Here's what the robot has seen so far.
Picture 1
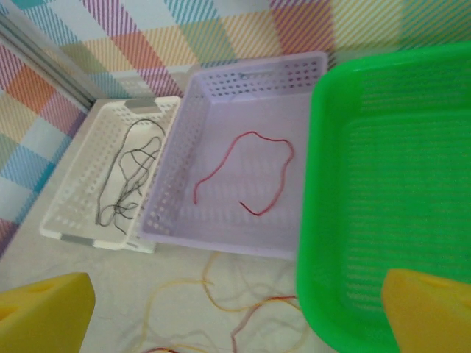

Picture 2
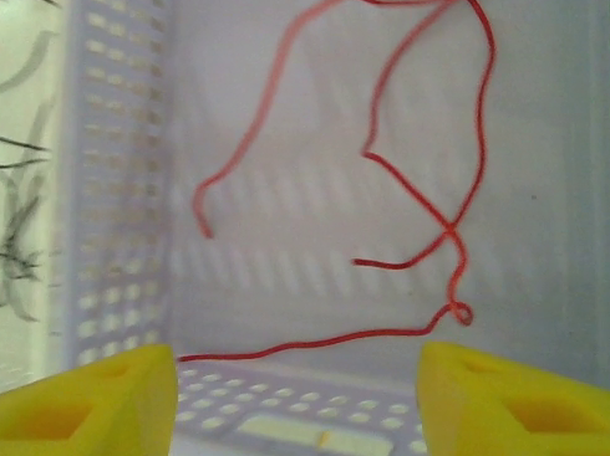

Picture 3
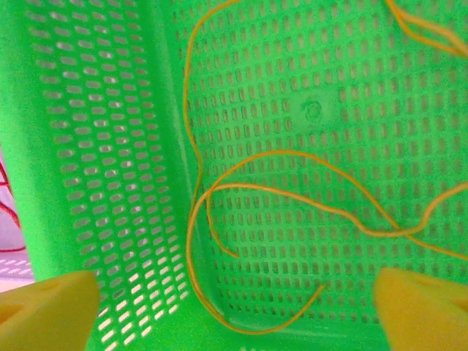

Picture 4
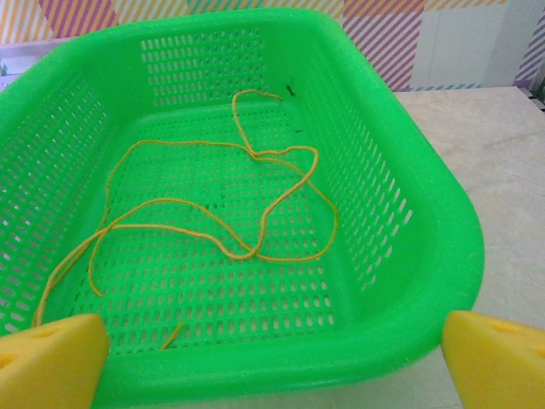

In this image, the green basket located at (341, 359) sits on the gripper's right.
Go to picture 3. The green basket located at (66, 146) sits 0.109 m from the gripper's fingertips.
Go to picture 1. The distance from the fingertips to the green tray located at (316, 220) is 0.270 m.
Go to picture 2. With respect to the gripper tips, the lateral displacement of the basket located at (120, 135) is 0.096 m left.
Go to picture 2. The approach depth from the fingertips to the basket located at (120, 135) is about 0.190 m.
